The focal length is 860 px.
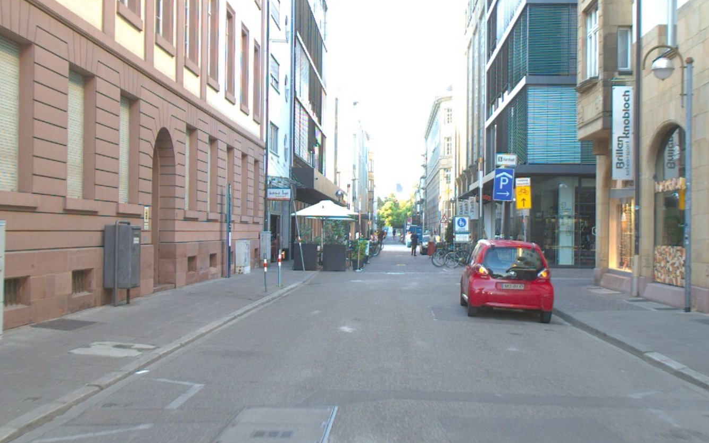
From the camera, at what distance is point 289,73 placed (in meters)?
43.8

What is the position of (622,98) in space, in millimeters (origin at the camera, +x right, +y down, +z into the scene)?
(6497, -2842, 20766)

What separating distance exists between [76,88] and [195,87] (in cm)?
847

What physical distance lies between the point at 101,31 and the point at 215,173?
35.1ft

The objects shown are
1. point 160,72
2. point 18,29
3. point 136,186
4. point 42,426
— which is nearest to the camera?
point 42,426

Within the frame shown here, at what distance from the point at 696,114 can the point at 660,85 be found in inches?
91.2

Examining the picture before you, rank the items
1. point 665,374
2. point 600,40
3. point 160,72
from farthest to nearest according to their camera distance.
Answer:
point 600,40
point 160,72
point 665,374

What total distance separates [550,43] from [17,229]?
28.4m

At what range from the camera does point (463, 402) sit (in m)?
8.20

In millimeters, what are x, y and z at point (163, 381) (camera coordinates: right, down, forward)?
(-2075, 1657, 9342)

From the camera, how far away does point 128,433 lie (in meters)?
6.90

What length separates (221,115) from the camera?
2691cm

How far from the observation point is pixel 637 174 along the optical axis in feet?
66.6

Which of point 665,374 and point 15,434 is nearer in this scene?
point 15,434

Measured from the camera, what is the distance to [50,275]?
44.4 feet

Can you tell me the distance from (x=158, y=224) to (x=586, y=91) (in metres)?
11.7

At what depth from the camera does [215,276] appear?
2598 cm

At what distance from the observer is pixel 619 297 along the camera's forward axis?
20.3 metres

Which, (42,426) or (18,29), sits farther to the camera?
(18,29)

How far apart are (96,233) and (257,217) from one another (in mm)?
18959

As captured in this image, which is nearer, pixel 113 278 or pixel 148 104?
pixel 113 278

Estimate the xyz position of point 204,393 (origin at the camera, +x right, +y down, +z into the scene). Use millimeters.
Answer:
(-1497, 1640, 8576)

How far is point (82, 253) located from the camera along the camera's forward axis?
14.9 meters
